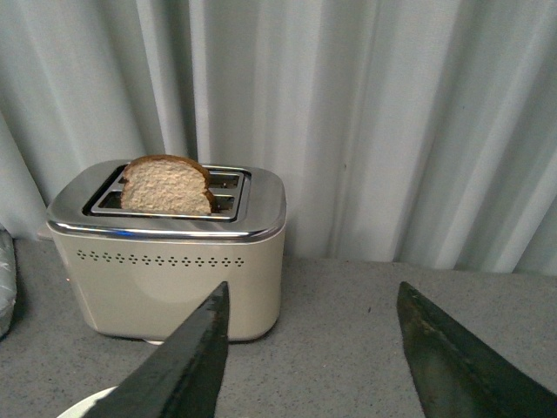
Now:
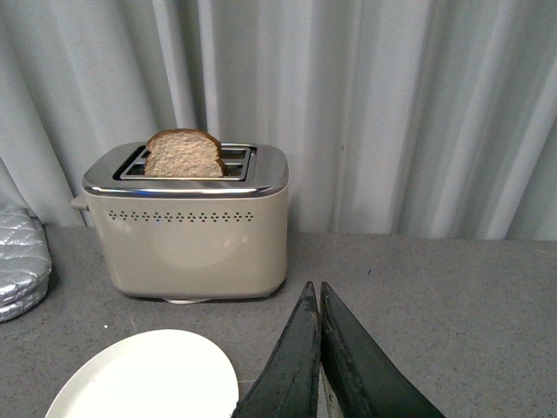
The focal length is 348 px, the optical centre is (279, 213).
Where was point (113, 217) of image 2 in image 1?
[82, 257]
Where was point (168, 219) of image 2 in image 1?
[146, 261]
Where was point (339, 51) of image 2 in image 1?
[348, 65]
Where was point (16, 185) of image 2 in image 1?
out of view
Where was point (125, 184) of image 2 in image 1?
[97, 220]
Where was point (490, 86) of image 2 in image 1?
[514, 114]
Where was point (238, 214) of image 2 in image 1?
[226, 259]
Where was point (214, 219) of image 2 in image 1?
[199, 263]
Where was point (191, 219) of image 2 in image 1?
[173, 263]
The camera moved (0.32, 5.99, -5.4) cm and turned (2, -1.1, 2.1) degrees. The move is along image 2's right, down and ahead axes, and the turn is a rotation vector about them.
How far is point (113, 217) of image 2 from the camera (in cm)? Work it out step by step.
In image 1: (82, 257)
Lens distortion: small
Without the rotation = (82, 257) rotated by (-2, 1.1, -2.1) degrees = (92, 276)
Shift in y = 276 - 217 = 59 px
Pixels from centre = 276 - 213 = 63 px
Depth = (focal length × move down - pixels from centre × move ahead) / shift = (348 × 5.99 - 63 × (-5.4)) / 59 = (2084.52 - (-340.2)) / 59 = 2424.72 / 59 = 41.1 cm
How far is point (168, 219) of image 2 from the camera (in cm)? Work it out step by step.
In image 1: (146, 261)
Lens distortion: small
Without the rotation = (146, 261) rotated by (-2, 1.1, -2.1) degrees = (155, 278)
Shift in y = 278 - 219 = 59 px
Pixels from centre = 278 - 213 = 65 px
Depth = (focal length × move down - pixels from centre × move ahead) / shift = (348 × 5.99 - 65 × (-5.4)) / 59 = (2084.52 - (-351)) / 59 = 2435.52 / 59 = 41.3 cm
